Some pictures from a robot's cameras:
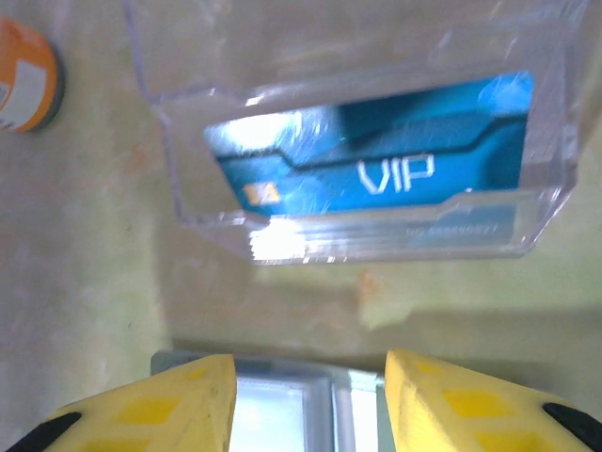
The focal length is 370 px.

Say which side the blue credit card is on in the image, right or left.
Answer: Right
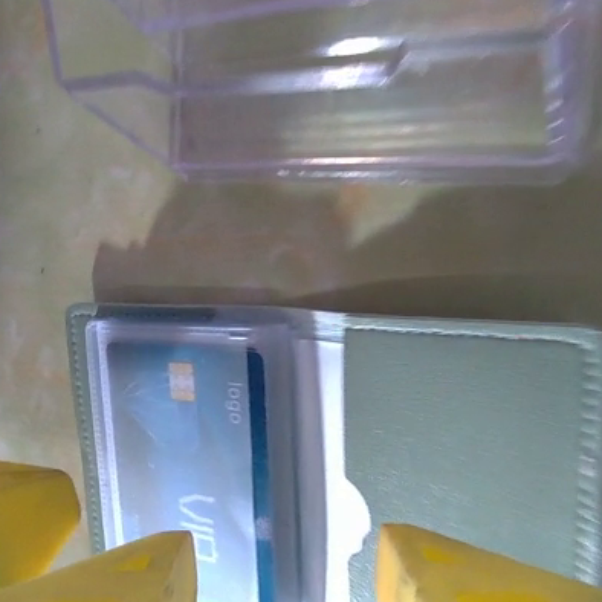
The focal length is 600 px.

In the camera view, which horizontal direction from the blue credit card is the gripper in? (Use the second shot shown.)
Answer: Right
